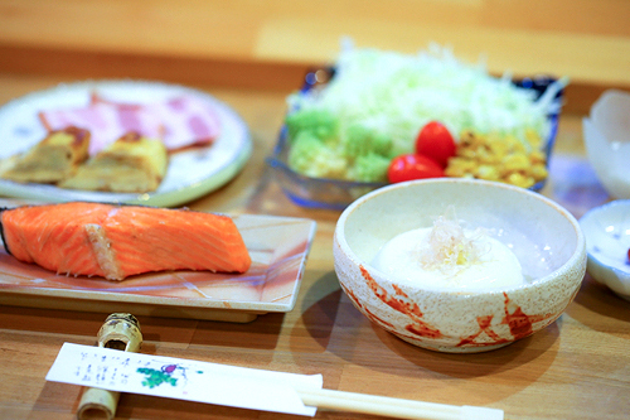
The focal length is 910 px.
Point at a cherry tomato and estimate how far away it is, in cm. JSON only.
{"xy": [412, 168], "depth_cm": 53.6}
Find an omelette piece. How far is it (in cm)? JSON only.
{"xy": [122, 167], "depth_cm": 55.9}
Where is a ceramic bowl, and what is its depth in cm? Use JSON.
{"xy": [460, 309], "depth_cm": 40.7}
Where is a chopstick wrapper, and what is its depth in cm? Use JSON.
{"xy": [182, 379], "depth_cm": 41.6}
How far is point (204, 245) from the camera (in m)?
0.469
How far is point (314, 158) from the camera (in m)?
0.562
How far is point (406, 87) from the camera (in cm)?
62.9
